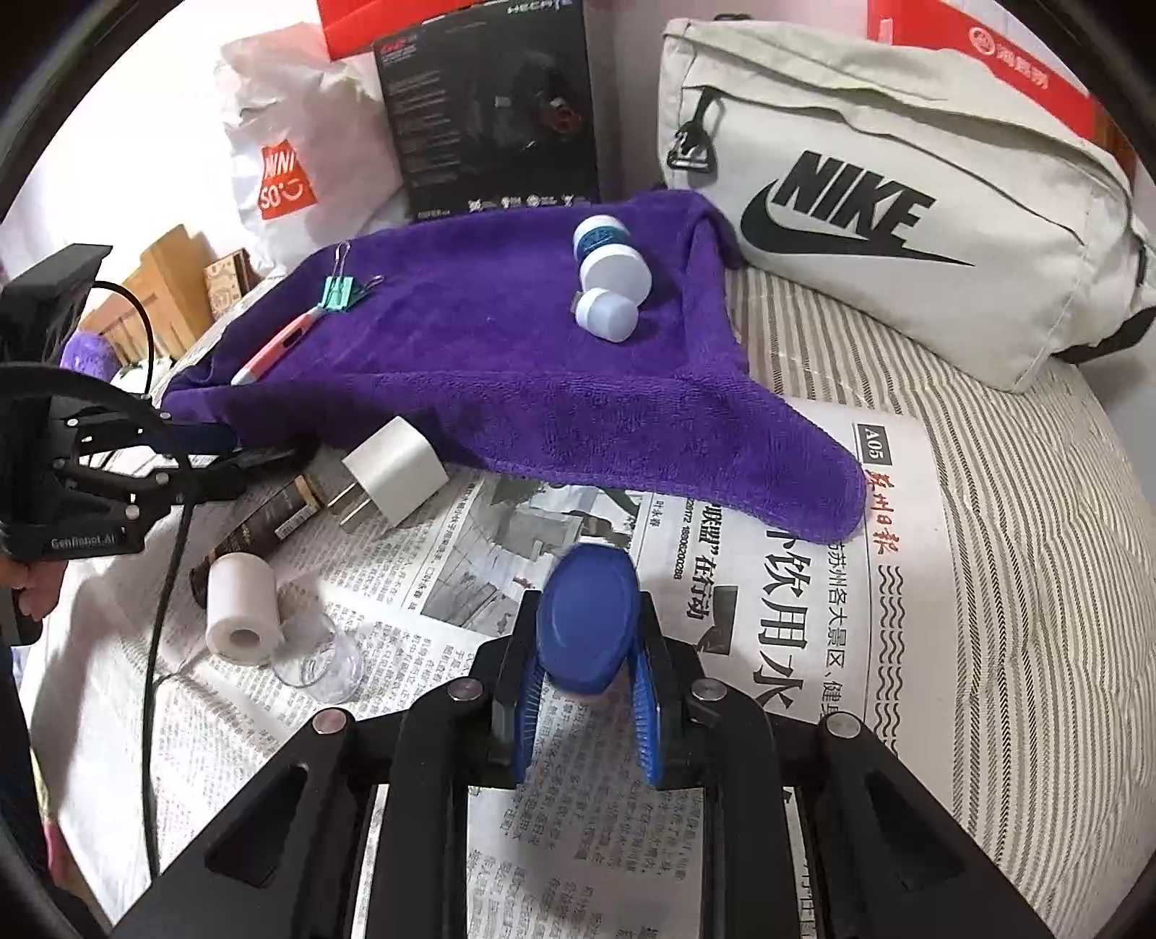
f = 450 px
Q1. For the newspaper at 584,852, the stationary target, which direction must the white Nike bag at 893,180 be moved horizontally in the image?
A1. left

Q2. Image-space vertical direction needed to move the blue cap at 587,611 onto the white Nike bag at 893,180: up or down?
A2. up

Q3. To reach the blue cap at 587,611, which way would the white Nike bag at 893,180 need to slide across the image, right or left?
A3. left

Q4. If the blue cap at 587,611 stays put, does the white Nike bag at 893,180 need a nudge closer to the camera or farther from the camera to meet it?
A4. closer

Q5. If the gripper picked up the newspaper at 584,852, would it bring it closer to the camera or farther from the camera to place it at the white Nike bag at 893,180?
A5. farther

